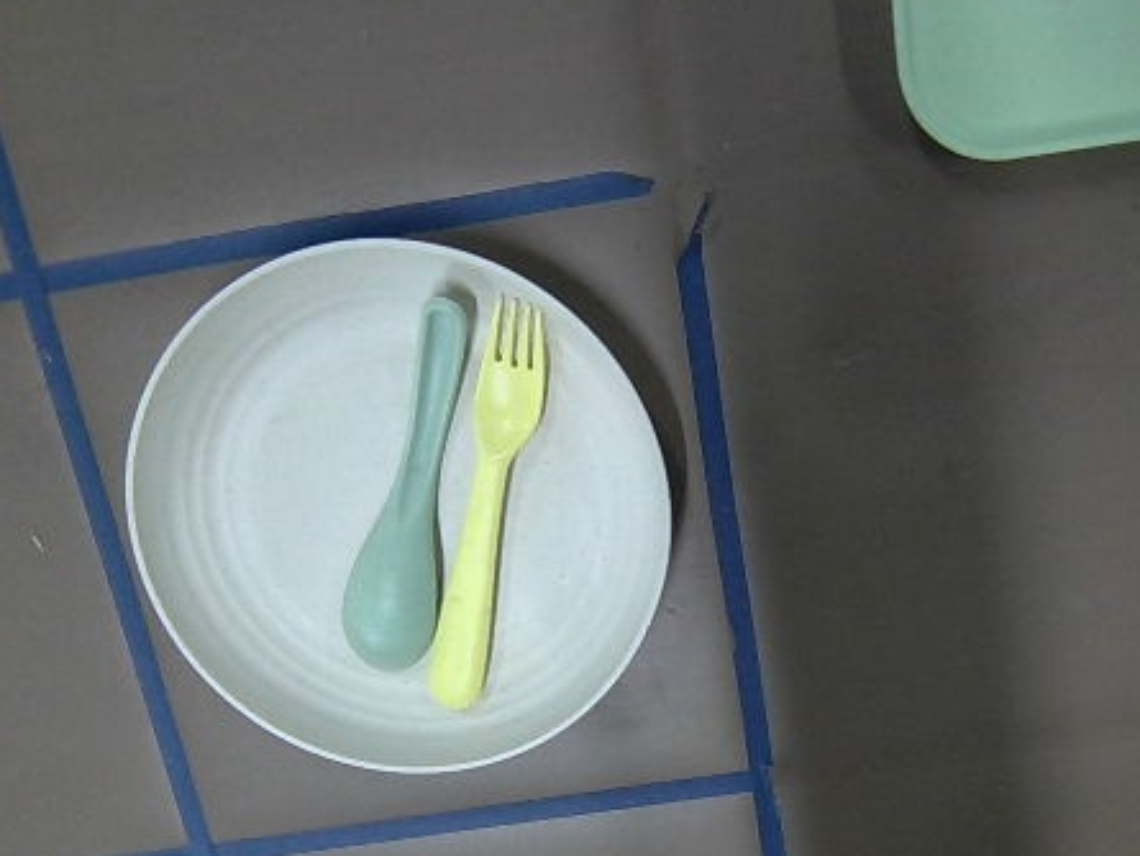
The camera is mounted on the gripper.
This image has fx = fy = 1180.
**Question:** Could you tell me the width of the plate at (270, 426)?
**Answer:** ~19cm

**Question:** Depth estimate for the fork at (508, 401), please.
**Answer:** ~41cm

